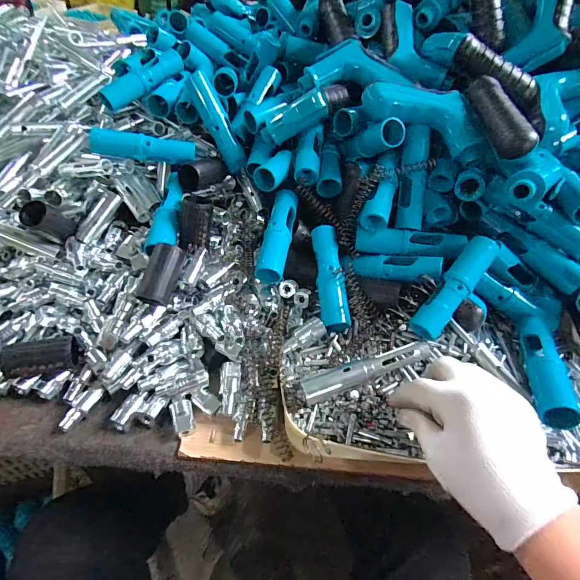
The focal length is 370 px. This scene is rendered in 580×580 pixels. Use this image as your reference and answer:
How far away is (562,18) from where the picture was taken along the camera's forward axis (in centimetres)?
47.3

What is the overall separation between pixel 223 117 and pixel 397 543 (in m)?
0.596

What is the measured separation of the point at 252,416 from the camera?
37.2 cm

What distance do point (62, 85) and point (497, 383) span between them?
2.209ft

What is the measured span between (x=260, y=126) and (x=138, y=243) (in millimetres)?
213

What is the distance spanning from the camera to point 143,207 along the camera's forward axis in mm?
469

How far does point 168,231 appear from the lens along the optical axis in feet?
1.408

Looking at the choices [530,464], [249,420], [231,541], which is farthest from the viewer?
[231,541]

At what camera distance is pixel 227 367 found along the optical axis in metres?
0.385

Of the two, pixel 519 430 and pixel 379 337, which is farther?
pixel 379 337

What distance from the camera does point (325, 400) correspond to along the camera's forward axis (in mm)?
351

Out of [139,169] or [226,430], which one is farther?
[139,169]

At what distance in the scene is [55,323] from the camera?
0.416 m

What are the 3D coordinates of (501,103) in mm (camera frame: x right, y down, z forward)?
(226, -199, 395)

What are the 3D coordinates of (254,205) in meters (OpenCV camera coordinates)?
(-0.047, -0.113, 0.489)

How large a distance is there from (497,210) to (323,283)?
0.730ft

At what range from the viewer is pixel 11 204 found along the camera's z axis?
0.469 meters

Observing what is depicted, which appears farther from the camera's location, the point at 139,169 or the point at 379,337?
the point at 139,169

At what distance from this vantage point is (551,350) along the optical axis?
36.0 centimetres

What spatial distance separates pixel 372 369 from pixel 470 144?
0.270 meters

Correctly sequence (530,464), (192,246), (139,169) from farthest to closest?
(139,169) → (192,246) → (530,464)

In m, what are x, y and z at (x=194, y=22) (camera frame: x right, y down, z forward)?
(-0.155, -0.432, 0.596)

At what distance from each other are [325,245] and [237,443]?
233 mm
